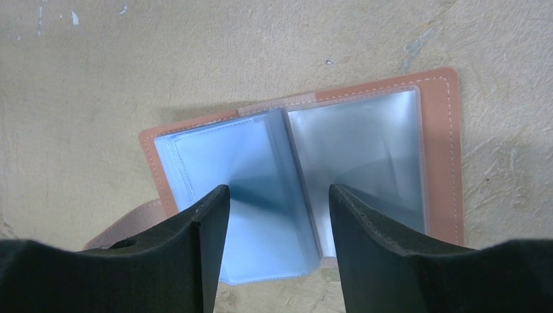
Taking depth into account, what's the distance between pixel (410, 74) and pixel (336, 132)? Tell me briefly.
They're about 4.1 centimetres apart.
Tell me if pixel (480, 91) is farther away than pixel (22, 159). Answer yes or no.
No
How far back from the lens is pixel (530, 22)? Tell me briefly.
Approximately 10.4 centimetres.
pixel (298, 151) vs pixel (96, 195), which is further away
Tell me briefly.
Pixel (96, 195) is deeper.
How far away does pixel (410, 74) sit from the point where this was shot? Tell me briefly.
I'd estimate 12.3 centimetres.
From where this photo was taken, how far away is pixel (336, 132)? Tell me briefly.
Close to 13.8 centimetres.
